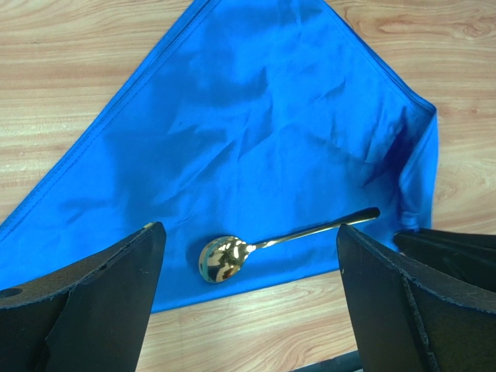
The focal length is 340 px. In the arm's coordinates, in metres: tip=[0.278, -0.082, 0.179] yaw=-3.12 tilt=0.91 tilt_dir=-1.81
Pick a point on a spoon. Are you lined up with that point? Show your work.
Spoon: at (225, 252)
Going straight down, the gripper lands at: (195, 207)
Gap right in the picture ~ 0.029 m
Gap up in the picture ~ -0.043 m
Picture right, in the arm's axes = (cos(yaw), sin(yaw)) = (cos(-3.12), sin(-3.12)) = (-1.000, -0.022)
Picture up, in the arm's axes = (-sin(yaw), cos(yaw)) = (0.022, -1.000)
Move = gap right * picture right + gap up * picture up = 0.029 * (-1.000, -0.022) + (-0.043) * (0.022, -1.000) = (-0.030, 0.042) m
New position = tip + move = (0.278, -0.082) + (-0.030, 0.042) = (0.248, -0.040) m
Length of the move = sqrt((-0.030)**2 + 0.042**2) = 0.052 m
Lined up (within 0.02 m)? 0.052 >= 0.02, so no
